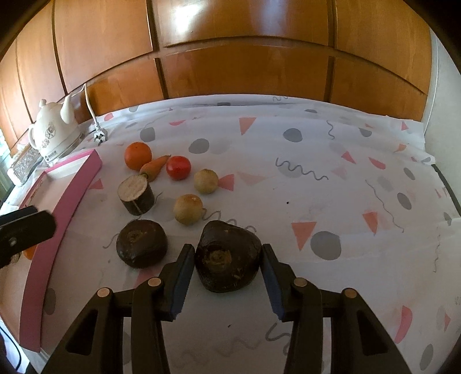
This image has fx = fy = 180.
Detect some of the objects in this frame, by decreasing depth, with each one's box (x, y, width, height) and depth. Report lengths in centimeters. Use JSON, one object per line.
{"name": "white power plug", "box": [72, 83, 36, 62], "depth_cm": 30.0}
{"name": "orange carrot", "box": [140, 155, 31, 27], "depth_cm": 19.7}
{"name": "red tomato", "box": [166, 156, 25, 24], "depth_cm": 18.9}
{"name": "small beige potato", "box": [194, 169, 25, 25], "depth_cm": 17.1}
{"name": "cut eggplant piece", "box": [118, 175, 37, 40], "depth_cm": 15.6}
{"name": "small beige potato", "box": [173, 194, 30, 32], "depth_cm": 14.8}

